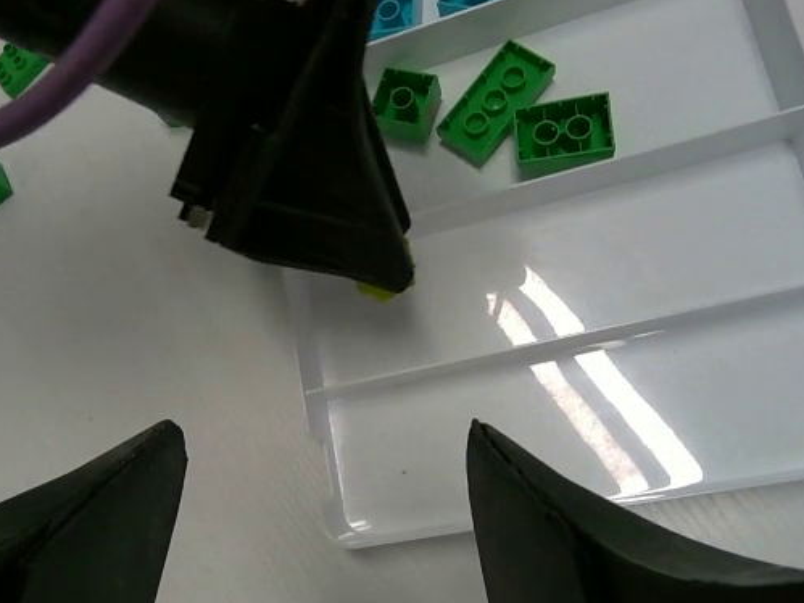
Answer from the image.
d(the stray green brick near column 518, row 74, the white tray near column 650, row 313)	150 mm
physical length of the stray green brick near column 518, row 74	68 mm
